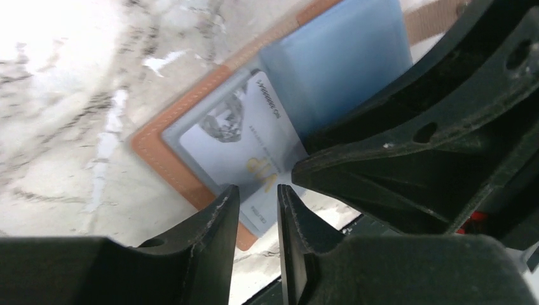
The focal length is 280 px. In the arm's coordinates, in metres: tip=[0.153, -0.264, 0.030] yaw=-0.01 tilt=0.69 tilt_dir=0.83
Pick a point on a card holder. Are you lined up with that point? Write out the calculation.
Card holder: pixel (330, 55)
Going straight down, the gripper lands at: (249, 182)
Error right in the picture ≈ 0.047 m
Error up in the picture ≈ 0.068 m
Picture right, in the arm's axes = (cos(yaw), sin(yaw)) = (cos(-0.01), sin(-0.01)) = (1.000, -0.010)
Picture up, in the arm's axes = (-sin(yaw), cos(yaw)) = (0.010, 1.000)
Move = error right × picture right + error up × picture up = 0.047 × (1.000, -0.010) + 0.068 × (0.010, 1.000) = (0.048, 0.068) m
Goal = tip + move = (0.153, -0.264) + (0.048, 0.068) = (0.201, -0.196) m
Distance to move = √(0.048² + 0.068²) = 0.083 m
Lined up (within 0.02 m)? 0.083 ≥ 0.02, so no
